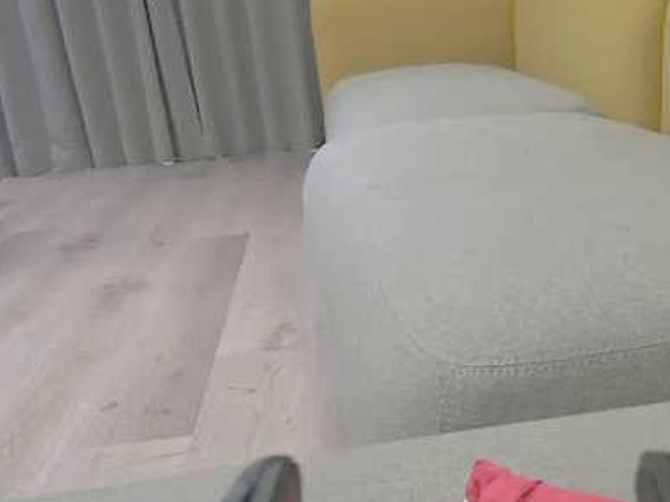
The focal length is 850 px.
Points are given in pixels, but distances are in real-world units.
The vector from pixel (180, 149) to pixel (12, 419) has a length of 2.39 meters.
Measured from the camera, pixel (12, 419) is 1.37 meters away.
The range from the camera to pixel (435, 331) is 0.62 meters.
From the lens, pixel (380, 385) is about 0.66 meters away.
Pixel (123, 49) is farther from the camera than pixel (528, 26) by 1.08 meters.
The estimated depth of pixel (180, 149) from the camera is 3.66 meters.
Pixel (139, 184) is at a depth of 3.25 meters.
